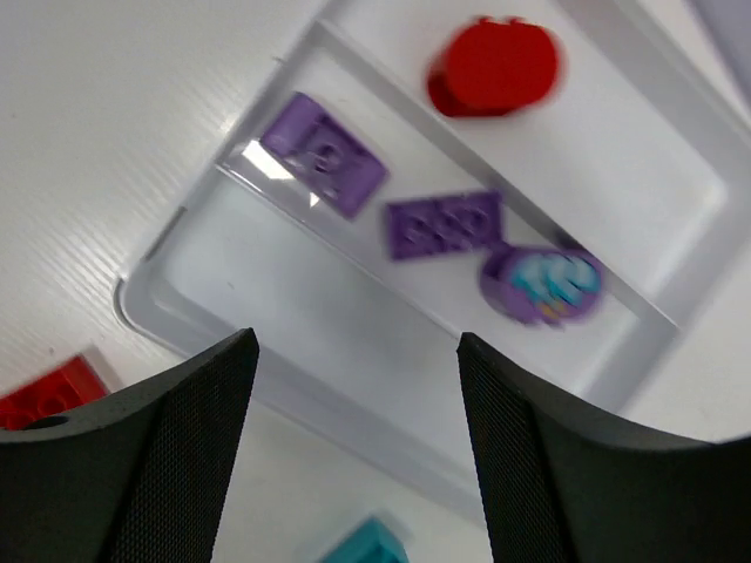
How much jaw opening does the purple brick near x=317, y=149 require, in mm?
33 millimetres.
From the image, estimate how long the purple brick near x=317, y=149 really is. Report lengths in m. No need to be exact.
0.06 metres.
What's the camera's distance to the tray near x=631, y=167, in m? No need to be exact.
0.28 metres.
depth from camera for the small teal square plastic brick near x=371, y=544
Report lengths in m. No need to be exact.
0.27 metres.
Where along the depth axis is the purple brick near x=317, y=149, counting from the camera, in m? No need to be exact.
0.23 metres.
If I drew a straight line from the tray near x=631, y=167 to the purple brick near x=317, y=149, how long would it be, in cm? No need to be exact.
19 centimetres.
